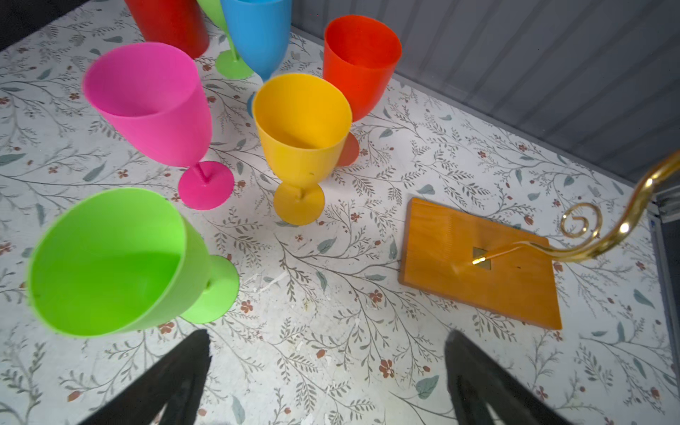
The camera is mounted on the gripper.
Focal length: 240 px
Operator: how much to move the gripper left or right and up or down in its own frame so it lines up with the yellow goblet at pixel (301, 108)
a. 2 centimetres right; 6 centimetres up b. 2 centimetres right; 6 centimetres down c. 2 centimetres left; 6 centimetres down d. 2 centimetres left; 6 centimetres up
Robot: d. 2 centimetres left; 6 centimetres up
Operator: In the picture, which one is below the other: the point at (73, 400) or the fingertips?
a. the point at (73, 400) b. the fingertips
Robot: a. the point at (73, 400)
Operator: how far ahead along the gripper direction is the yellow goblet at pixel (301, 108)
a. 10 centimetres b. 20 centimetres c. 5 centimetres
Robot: b. 20 centimetres
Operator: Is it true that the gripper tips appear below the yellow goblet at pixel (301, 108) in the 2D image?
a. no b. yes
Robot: b. yes
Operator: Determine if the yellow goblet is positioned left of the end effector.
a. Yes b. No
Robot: a. Yes
